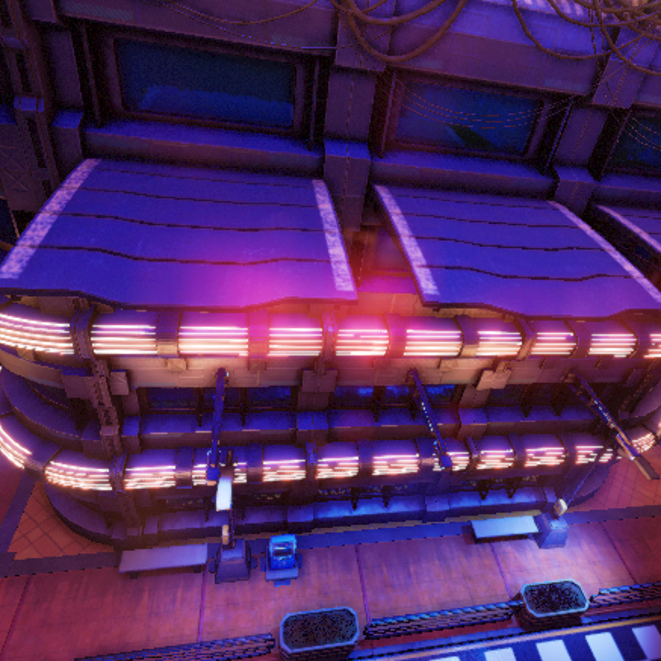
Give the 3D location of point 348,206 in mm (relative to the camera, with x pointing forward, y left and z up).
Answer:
(9759, -412, 2493)

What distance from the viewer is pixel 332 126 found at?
9.31 m

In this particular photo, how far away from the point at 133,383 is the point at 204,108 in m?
6.61

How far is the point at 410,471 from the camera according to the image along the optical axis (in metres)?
14.4

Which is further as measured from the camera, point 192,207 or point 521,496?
point 521,496

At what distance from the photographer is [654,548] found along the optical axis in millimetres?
17702

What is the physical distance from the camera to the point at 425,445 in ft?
47.8

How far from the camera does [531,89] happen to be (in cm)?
910

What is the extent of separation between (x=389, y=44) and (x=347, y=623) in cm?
1479

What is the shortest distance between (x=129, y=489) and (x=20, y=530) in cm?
577

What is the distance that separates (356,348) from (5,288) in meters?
7.00

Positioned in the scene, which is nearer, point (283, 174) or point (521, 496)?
point (283, 174)

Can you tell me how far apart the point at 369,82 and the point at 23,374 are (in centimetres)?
1023

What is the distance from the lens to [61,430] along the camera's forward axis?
13138mm

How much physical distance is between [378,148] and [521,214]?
3078 millimetres

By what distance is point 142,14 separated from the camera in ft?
25.2

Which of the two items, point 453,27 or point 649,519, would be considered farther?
point 649,519

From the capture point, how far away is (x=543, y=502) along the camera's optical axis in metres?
18.3

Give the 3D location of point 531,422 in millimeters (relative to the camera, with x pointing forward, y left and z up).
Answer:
(15086, -6553, -2984)

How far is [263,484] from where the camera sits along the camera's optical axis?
1533 centimetres

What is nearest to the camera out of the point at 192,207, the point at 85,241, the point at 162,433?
the point at 85,241

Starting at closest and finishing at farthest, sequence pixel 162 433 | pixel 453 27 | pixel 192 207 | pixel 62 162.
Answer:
pixel 192 207 → pixel 453 27 → pixel 62 162 → pixel 162 433

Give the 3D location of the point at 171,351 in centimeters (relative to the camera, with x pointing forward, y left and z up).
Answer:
(1052, 327, -45)
